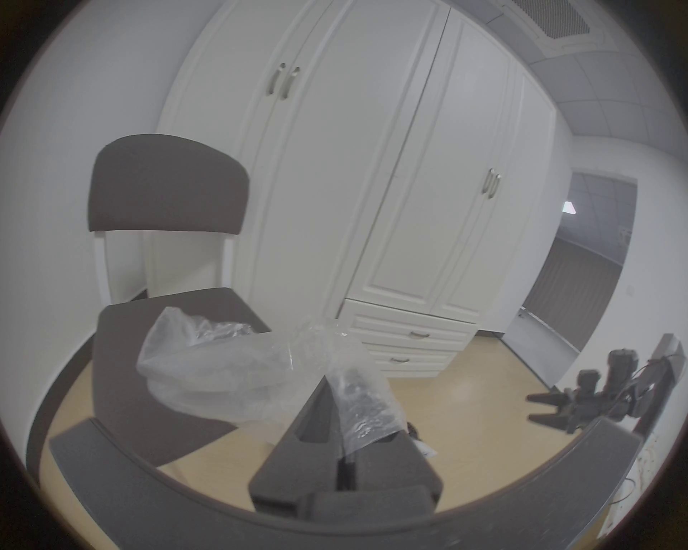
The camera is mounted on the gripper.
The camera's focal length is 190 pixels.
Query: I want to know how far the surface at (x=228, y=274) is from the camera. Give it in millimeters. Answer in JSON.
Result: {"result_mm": 499}
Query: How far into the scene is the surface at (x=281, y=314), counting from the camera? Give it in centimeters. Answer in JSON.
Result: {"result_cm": 66.7}
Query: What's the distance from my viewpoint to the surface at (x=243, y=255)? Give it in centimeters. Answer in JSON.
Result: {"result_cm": 55.5}
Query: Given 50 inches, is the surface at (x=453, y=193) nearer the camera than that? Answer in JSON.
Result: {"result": true}
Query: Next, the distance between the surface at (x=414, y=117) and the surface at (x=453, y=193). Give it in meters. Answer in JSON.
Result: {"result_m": 0.288}
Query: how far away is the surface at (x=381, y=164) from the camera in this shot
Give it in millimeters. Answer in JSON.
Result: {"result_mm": 500}
